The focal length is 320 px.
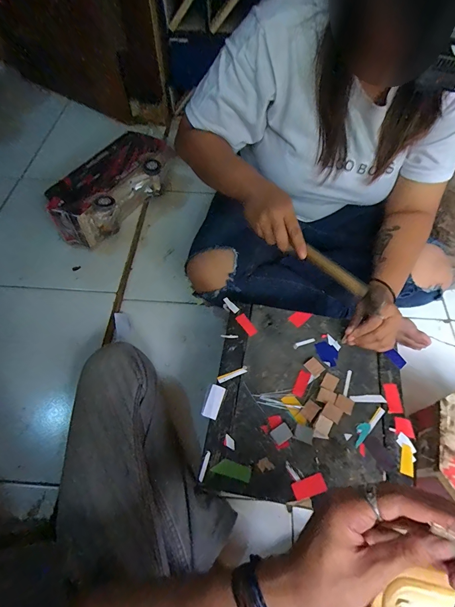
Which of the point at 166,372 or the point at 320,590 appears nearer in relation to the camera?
the point at 320,590

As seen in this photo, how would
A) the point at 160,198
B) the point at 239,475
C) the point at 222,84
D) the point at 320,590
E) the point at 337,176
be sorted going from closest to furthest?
the point at 320,590
the point at 239,475
the point at 222,84
the point at 337,176
the point at 160,198

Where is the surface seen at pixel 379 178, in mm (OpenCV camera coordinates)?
(265, -218, 558)

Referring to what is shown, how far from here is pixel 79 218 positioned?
28.61 inches

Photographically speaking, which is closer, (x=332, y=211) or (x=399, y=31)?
(x=399, y=31)

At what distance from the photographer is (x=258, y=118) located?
1.693 feet

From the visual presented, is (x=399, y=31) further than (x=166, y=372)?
No

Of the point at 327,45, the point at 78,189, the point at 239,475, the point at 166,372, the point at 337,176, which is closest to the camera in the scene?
the point at 239,475

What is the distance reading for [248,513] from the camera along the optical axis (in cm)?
54.1

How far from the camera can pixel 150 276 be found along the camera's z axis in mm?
822

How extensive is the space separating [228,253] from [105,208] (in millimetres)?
378

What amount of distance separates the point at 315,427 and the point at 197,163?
0.501 metres

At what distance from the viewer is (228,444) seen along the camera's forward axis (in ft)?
1.386

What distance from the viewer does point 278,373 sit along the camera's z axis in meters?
0.474

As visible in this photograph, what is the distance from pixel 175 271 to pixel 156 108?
0.608m

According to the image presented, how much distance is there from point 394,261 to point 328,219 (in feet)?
0.693

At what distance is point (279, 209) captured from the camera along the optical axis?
0.457 m

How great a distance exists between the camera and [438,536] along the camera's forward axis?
24.2cm

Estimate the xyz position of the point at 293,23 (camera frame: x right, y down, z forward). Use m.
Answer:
(0.089, -0.380, 0.432)

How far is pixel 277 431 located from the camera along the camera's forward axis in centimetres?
43.1

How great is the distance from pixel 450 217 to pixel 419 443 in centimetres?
45.7

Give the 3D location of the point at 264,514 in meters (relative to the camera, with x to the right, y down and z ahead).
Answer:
(0.064, 0.367, 0.551)

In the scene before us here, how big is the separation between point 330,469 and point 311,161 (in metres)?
0.476
